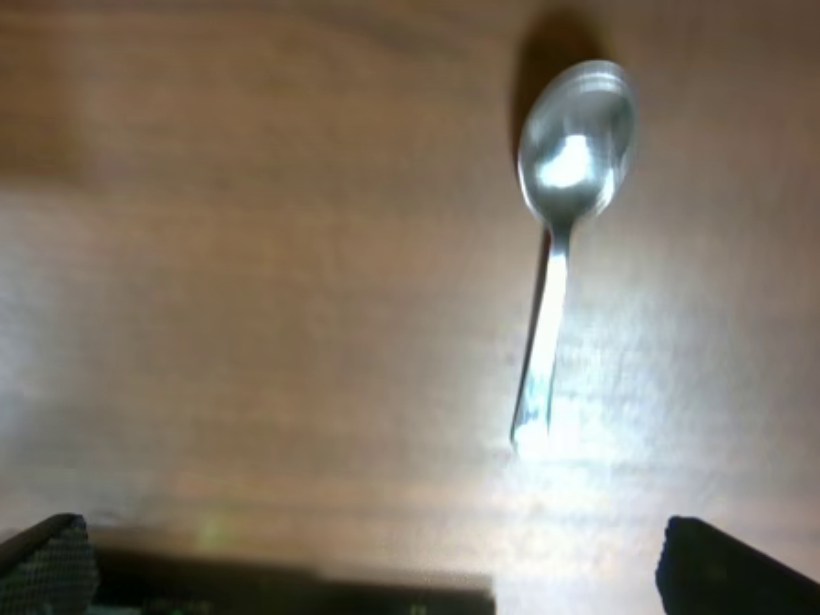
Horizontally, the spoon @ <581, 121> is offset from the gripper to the right.
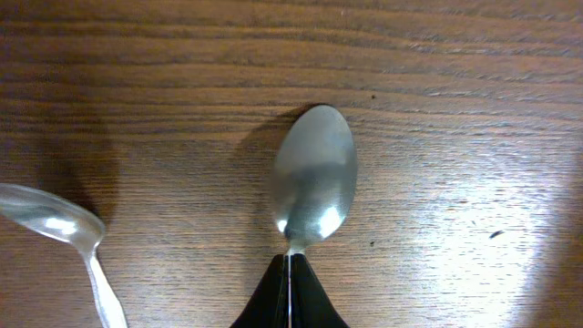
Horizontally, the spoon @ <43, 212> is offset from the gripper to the left.
